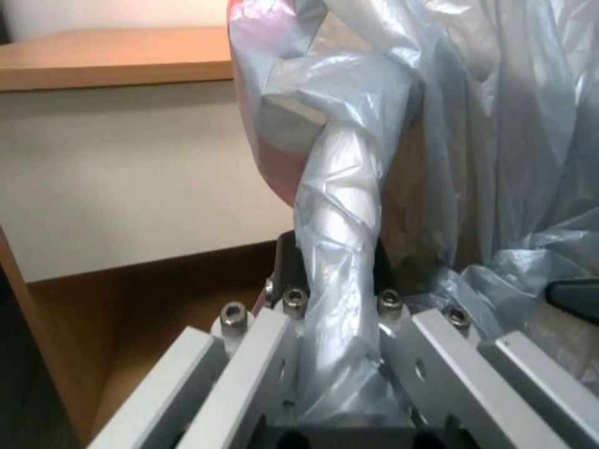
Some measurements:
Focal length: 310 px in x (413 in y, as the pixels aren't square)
**Out of the surface at <184, 123> and the surface at <471, 164>, which is closer in?**
surface at <471, 164>

**So how far away from us is the surface at <151, 205> in this picture? [millimeters] A rough figure will do.**
308

**What is the direct line distance between the surface at <151, 205> and the surface at <264, 214>? [millimeters] A rough figure will do.**
117

**Are the camera and the surface at <226, 198> separated by more than 500 mm?**
no

**Judging from the image, how far is the surface at <186, 178> from the surface at <202, 164>? [millimeters] A rough figure will do.**
20

**What distance separates the surface at <186, 178> from the camera? [millimeters] A rough figure will do.**
307

